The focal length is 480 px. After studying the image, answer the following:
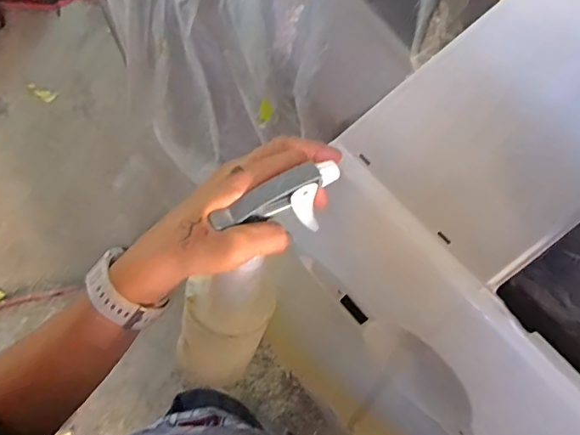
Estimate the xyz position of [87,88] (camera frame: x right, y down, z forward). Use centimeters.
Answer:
(-79.2, -50.2, 184.7)

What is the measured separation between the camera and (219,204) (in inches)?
13.21

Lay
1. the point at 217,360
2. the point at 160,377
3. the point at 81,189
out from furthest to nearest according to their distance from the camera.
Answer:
the point at 81,189, the point at 160,377, the point at 217,360

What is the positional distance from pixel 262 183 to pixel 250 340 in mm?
179

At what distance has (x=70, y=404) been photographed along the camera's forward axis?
0.409 m

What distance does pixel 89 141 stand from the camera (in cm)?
183.3

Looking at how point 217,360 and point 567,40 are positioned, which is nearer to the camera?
point 567,40

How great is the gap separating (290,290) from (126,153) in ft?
4.816

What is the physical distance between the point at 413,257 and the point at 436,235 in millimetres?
31

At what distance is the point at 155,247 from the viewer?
34.4 cm

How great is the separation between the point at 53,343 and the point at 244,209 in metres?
0.183

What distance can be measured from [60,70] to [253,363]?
136.7 cm

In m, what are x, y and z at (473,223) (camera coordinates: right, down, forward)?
(0.139, 0.004, 0.361)

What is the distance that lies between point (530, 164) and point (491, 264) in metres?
0.095

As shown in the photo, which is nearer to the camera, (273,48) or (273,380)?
(273,48)

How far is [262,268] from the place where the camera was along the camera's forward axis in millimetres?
396

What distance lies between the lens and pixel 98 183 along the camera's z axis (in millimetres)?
1822

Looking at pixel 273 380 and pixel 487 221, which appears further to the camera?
pixel 273 380

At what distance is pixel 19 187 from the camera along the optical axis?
172.6 cm

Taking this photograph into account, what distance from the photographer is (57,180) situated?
1.773m

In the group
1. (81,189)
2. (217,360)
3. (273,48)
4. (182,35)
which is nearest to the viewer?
(217,360)

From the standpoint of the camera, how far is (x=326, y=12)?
1.626ft

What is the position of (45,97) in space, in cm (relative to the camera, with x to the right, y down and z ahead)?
(-95.9, -47.1, 185.7)
